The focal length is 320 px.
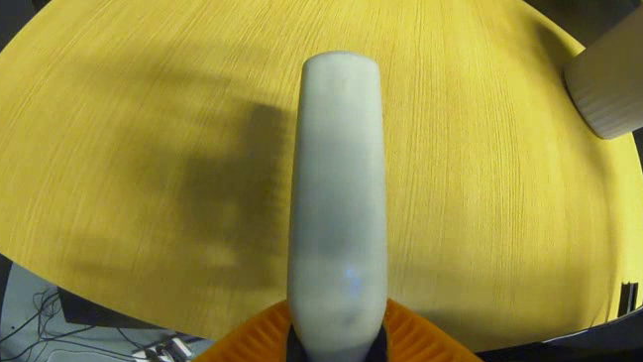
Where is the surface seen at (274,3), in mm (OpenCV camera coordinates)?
(-46, -188, 252)

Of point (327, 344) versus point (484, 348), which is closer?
point (327, 344)

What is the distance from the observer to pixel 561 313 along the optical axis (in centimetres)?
25.5

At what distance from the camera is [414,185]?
9.47 inches

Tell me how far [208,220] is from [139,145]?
0.074 m

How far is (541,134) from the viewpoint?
0.315 meters

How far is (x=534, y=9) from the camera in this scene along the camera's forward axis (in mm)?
474

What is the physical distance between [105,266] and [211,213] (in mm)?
84

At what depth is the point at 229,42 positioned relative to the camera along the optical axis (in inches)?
8.93

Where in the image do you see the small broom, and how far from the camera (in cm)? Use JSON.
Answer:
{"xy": [338, 181], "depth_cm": 11.6}

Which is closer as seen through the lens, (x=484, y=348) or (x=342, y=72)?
(x=342, y=72)

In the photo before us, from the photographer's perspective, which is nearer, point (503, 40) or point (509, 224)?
point (509, 224)

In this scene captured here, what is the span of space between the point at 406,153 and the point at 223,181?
14.3cm

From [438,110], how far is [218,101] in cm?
19.1

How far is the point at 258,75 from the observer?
0.743 ft

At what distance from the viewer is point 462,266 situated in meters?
0.234

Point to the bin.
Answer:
[626,81]

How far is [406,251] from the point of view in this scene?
0.224 meters

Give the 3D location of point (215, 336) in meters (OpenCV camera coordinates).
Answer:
(-0.067, 0.112, 0.169)

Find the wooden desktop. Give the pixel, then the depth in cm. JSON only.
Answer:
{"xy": [126, 91], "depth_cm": 19.1}

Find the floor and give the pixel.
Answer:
(47,349)
